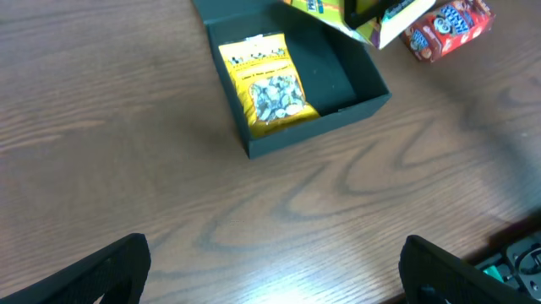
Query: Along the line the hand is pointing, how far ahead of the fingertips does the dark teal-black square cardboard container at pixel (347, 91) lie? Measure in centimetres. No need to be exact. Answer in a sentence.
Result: Measured along the approach axis, the fingertips are short of the dark teal-black square cardboard container at pixel (347, 91) by 37 centimetres.
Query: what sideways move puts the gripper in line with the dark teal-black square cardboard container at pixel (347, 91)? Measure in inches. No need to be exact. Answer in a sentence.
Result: The left/right gap between the gripper fingers and the dark teal-black square cardboard container at pixel (347, 91) measures 5 inches right.
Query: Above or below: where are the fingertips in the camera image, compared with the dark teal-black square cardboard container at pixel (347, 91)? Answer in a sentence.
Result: In the camera image, the fingertips are below the dark teal-black square cardboard container at pixel (347, 91).
